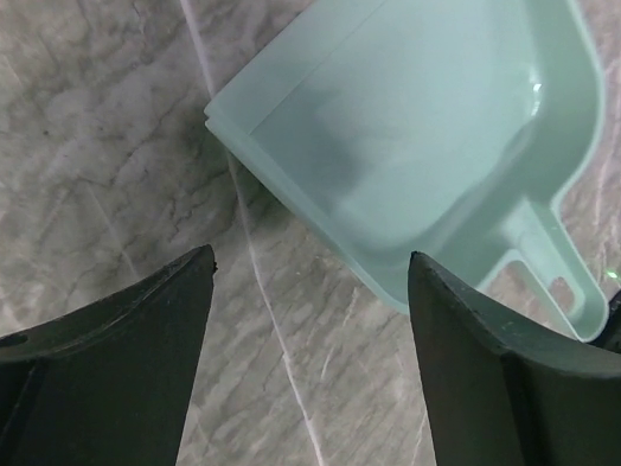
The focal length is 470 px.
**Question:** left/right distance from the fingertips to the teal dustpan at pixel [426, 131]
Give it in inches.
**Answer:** Right by 1.8 inches.

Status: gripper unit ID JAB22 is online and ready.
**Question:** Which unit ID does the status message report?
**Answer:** The reported unit ID is JAB22.

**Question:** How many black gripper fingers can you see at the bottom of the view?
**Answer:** Two

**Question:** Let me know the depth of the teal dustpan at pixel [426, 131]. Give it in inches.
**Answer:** 7.6 inches.

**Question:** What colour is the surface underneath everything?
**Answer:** Mottled grey

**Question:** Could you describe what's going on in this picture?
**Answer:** A pale teal dustpan lies at an angle on a grey, marble-patterned surface crossed by thin pale lines. Two dark gripper fingers reach in from the bottom, and the dustpan's handle with a hole in it points toward the lower right.

